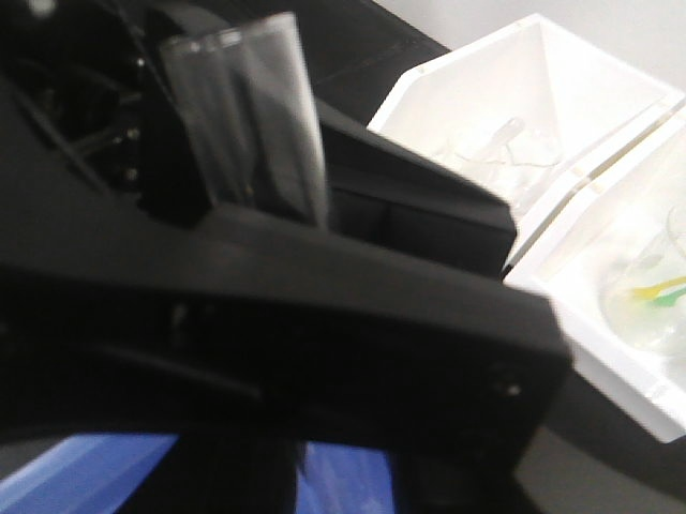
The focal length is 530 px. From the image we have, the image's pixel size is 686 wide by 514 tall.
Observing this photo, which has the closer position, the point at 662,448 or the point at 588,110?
the point at 662,448

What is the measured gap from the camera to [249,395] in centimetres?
5.9

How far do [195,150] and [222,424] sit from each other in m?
0.043

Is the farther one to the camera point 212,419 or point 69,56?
point 69,56

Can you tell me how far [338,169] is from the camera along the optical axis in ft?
0.326

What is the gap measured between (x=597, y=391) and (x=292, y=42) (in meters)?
0.393

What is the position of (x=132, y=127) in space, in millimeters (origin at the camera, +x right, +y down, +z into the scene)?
(-41, -22, 105)

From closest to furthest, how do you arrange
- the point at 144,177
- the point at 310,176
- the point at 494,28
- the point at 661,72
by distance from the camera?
the point at 310,176
the point at 144,177
the point at 661,72
the point at 494,28

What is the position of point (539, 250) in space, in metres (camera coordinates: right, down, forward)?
(0.133, 0.006, 0.362)

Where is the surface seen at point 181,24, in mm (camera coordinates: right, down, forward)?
(-27, -36, 90)

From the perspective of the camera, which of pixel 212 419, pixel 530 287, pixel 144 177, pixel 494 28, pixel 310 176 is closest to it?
pixel 212 419

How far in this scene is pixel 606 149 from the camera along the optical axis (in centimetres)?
39.6

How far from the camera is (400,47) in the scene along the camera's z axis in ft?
2.317

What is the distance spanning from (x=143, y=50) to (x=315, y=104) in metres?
0.032

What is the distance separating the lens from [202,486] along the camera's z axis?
7.0 cm

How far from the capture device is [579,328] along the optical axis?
0.354 m

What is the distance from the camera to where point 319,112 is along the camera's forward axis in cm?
9.8

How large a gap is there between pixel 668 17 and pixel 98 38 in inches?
20.96

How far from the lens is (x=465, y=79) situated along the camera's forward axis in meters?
0.463

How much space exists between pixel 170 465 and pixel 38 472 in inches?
10.97

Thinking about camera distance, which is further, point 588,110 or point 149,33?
point 588,110

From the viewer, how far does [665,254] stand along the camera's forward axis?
0.380 m

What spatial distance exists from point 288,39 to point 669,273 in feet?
1.246
